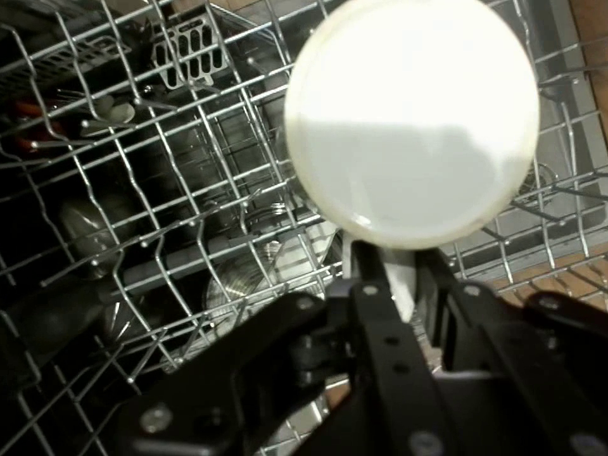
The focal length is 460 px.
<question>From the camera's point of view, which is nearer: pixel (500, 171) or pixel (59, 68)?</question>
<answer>Pixel (500, 171)</answer>
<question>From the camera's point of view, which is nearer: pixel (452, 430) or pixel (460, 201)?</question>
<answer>Pixel (452, 430)</answer>
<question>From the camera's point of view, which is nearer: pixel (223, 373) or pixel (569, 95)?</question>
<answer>Pixel (223, 373)</answer>
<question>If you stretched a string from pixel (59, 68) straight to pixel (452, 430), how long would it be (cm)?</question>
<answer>59.8 cm</answer>
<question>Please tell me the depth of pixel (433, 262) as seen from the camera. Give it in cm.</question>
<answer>15.0 cm</answer>
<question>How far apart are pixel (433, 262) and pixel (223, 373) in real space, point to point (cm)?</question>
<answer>8.3 cm</answer>
